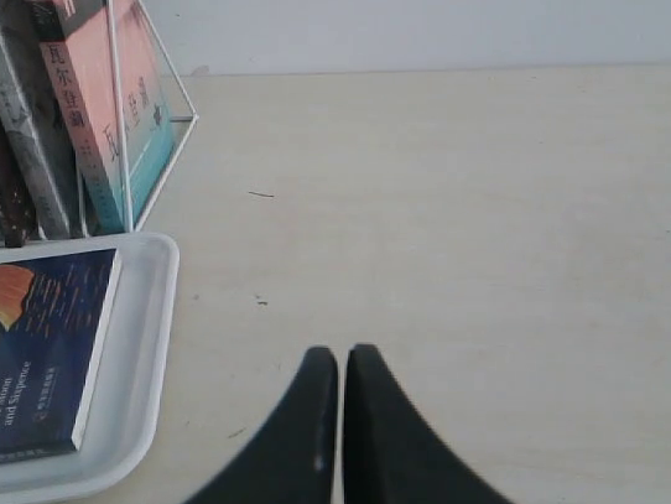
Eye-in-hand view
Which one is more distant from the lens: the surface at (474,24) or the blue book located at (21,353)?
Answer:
the surface at (474,24)
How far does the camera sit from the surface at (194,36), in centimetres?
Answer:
65 cm
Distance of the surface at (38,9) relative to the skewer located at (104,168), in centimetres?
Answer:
I can't tell, because I don't see any skewer.
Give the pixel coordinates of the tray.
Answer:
(138,363)
